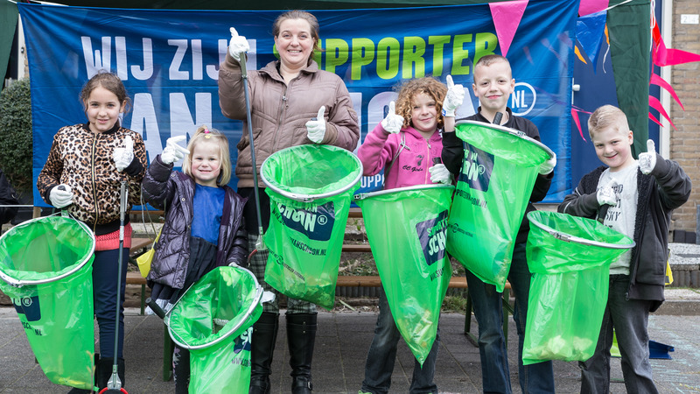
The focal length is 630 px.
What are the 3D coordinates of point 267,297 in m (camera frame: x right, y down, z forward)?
(-0.36, 0.44, 2.75)

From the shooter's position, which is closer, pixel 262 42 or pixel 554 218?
pixel 554 218

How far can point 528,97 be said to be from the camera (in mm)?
3994

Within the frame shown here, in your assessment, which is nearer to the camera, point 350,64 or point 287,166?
point 287,166

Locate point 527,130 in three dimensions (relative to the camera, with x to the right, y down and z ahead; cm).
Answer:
(81, -30, 290)

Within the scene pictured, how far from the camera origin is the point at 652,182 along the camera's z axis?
2799mm

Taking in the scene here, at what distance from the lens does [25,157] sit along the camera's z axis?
5.59m

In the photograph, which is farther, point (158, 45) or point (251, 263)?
point (158, 45)

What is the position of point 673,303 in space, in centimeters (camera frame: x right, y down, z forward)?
(278, 91, 541)

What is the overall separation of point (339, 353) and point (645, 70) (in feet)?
8.33

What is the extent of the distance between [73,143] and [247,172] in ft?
2.80

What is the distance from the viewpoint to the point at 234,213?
120 inches

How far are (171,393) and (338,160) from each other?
153 cm

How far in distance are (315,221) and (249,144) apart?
27.9 inches

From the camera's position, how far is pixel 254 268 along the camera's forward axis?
10.3 feet

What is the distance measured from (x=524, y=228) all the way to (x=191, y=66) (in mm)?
2346

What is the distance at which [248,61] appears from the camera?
4004 millimetres

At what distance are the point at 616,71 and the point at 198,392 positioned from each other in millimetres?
2922

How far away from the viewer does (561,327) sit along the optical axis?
2.59m

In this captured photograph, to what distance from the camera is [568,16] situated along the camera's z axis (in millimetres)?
3906

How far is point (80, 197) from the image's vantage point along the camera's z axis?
3.01 metres
